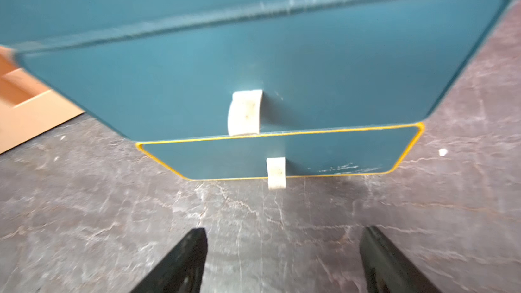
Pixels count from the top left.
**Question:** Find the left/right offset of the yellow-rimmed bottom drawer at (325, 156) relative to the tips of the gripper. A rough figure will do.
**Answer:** 0.03 meters to the right.

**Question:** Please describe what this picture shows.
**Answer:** The picture shows a blue drawer unit with pale handles and yellow edging on a shiny grey floor, with two dark gripper fingers in the foreground and an orange-tan object at the left.

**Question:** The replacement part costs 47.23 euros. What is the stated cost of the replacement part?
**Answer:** The stated cost of the replacement part is 47.23 euros.

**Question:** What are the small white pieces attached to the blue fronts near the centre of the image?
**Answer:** They appear to be drawer handles.

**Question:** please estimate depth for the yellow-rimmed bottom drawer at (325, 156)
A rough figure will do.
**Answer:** 0.15 meters.

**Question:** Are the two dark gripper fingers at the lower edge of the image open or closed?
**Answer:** Open, with a gap between them.

